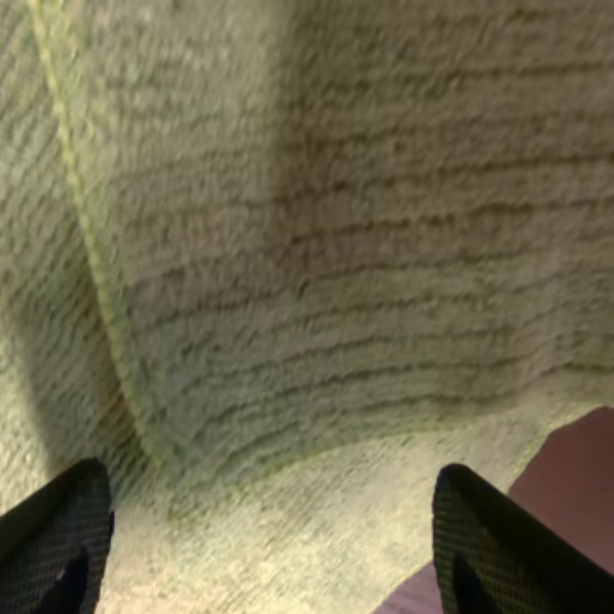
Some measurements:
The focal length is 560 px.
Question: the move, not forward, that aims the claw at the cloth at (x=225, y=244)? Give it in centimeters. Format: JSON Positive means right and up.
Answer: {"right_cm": -0.6, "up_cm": 4.4}

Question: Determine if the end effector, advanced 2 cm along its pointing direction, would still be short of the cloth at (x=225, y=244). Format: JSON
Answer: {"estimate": false}

